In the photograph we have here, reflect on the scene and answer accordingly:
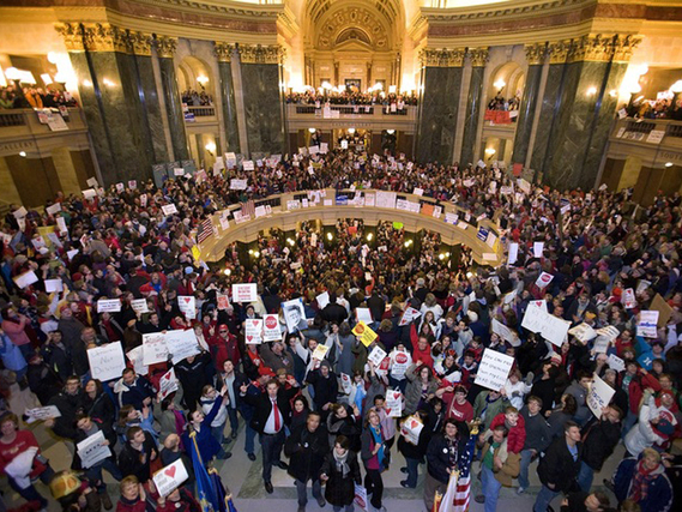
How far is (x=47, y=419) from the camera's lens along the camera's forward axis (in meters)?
5.33

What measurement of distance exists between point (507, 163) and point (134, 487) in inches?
1053

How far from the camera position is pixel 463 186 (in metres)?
19.0

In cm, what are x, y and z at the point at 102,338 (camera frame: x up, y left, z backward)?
(-173, 497, -821)

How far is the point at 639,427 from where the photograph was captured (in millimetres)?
5158

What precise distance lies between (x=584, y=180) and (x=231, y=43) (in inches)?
835

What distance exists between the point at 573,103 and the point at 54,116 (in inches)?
927

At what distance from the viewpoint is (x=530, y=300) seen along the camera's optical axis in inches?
341

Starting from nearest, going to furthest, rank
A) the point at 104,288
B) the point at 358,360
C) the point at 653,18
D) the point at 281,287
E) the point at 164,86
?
the point at 358,360
the point at 104,288
the point at 281,287
the point at 653,18
the point at 164,86

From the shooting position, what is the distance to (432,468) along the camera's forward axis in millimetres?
5098

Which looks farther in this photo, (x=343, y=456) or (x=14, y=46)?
(x=14, y=46)

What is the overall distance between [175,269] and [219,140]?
16.8 metres

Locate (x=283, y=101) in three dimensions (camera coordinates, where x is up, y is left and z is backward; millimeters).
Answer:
(10350, 3818, -25942)

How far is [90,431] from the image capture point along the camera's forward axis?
5046 mm

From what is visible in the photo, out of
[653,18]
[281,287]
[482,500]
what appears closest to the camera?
[482,500]

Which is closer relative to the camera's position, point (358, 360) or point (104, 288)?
point (358, 360)

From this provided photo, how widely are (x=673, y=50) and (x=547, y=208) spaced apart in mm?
11110

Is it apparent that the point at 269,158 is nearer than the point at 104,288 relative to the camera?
No

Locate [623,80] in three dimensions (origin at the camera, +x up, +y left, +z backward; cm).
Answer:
(829, -1341, -1786)

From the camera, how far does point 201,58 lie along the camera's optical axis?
2295cm

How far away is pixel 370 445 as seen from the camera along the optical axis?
5.27 m

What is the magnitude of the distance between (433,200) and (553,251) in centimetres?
935

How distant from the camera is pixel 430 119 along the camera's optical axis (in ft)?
82.5
